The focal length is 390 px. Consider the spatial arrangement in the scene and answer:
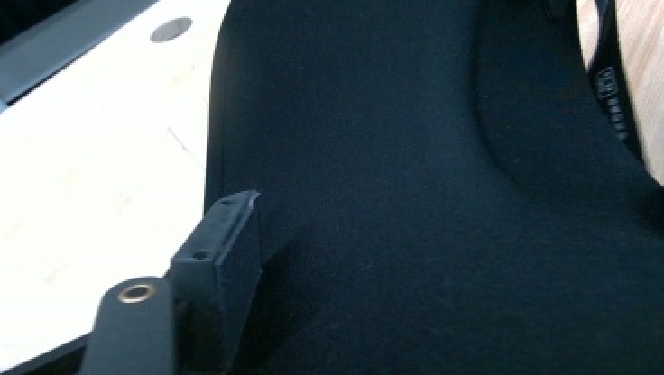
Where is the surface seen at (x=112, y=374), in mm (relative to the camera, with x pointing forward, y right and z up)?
(43, -25, -21)

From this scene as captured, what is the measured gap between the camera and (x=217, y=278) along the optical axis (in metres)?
0.061

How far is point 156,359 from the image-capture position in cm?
4.5

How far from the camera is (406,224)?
9.6 cm

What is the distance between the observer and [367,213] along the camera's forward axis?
0.105m

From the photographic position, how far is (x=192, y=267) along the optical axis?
61mm

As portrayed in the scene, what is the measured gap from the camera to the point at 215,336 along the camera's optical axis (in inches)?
2.38

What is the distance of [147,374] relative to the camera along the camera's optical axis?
43mm

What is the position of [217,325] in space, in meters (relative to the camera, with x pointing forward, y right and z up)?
(0.061, -0.018, -0.022)

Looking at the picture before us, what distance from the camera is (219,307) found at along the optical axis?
62 mm
